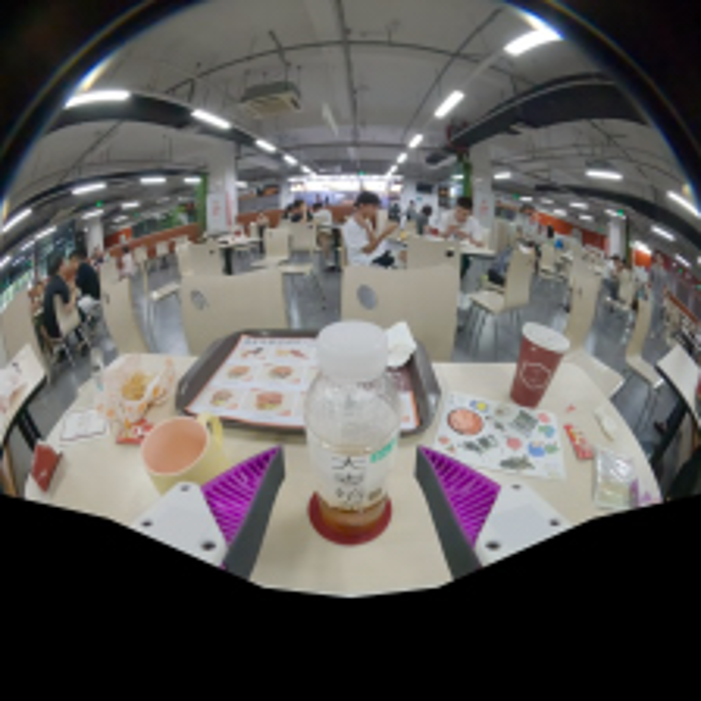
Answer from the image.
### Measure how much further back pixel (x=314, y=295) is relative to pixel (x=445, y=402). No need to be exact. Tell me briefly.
3.2 meters farther.

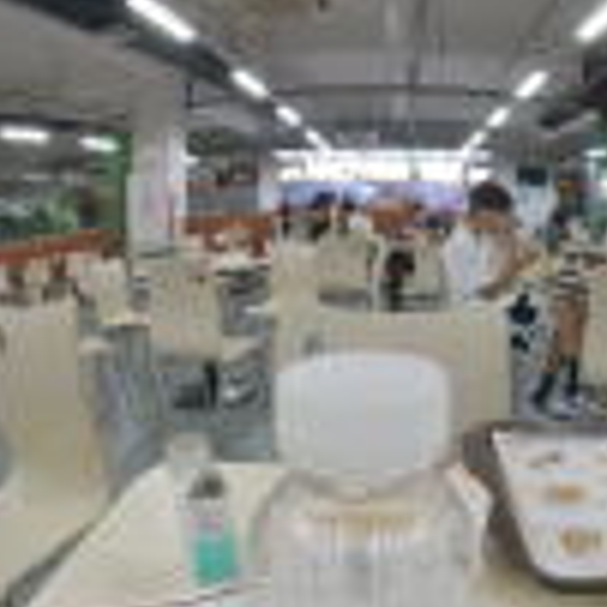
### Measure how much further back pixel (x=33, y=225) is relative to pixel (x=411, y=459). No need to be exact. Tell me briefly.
7.3 meters farther.

